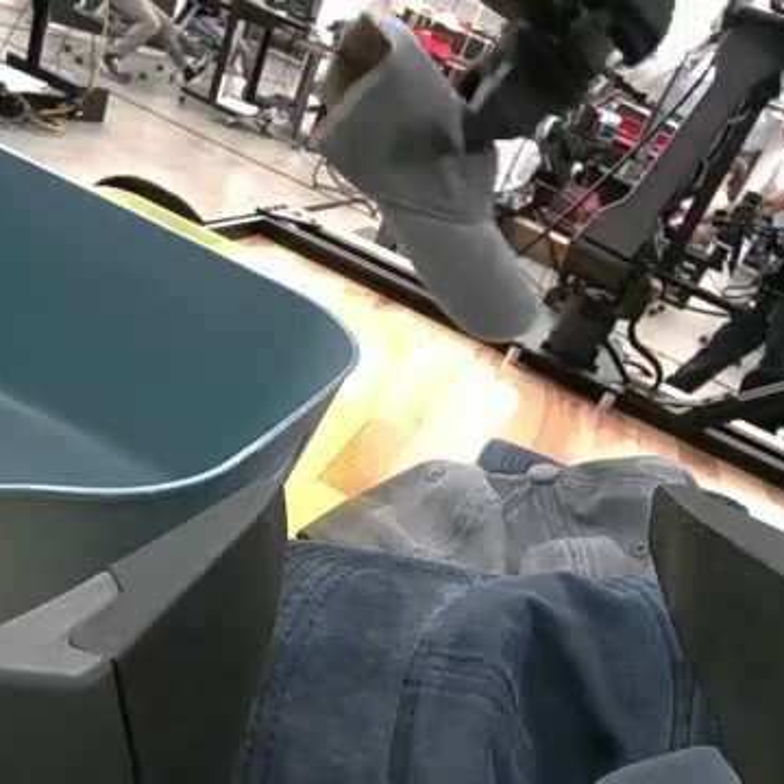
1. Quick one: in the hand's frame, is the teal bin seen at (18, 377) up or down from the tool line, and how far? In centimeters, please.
5.5 down
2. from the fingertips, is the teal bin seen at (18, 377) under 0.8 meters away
yes
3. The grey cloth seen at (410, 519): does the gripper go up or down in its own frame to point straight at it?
down
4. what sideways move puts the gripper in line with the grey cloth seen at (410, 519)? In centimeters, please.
1.5 left
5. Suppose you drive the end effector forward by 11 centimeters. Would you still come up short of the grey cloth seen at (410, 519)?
yes
